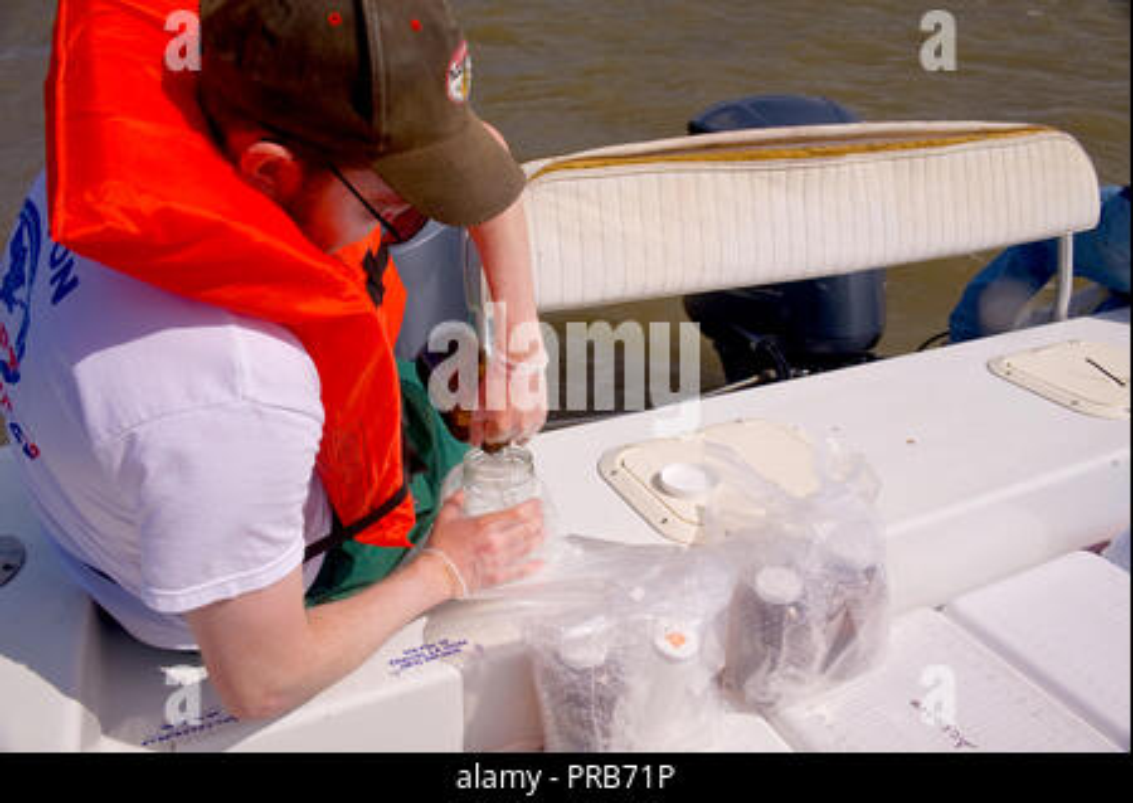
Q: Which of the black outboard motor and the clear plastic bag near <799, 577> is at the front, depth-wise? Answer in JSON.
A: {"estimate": "clear plastic bag"}
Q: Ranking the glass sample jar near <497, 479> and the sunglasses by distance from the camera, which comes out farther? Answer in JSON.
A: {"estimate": "glass sample jar"}
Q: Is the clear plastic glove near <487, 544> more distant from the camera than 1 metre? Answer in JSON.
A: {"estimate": true}
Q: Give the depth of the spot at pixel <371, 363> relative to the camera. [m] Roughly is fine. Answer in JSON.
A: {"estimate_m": 1.5}
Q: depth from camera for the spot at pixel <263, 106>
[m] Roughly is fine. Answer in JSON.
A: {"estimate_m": 1.3}
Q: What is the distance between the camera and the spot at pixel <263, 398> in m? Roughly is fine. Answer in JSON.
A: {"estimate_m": 1.3}
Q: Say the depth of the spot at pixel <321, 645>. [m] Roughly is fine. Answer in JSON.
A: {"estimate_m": 1.4}
